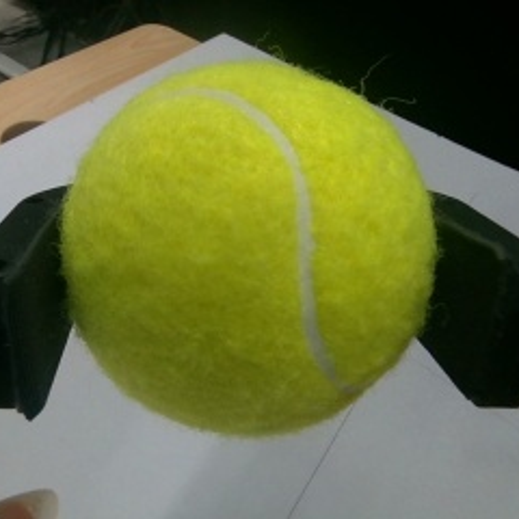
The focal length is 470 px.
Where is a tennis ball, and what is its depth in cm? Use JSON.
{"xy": [247, 228], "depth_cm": 7.1}
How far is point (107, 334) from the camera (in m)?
0.085
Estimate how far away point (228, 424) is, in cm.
8.6
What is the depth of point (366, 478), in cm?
22.3
